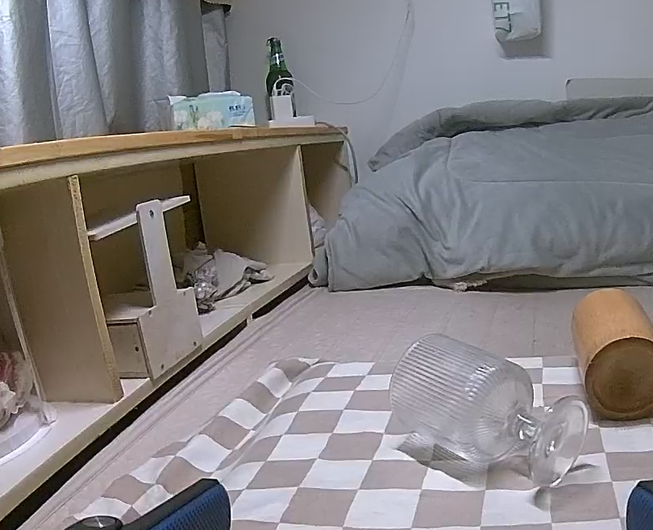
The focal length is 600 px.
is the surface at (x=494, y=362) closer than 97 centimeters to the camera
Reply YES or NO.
YES
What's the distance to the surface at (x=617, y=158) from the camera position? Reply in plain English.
It's about 112.6 centimeters away.
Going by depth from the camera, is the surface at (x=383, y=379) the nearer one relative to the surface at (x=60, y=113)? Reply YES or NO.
YES
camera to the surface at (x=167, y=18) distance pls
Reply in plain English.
It's roughly 132.4 centimeters from the lens.
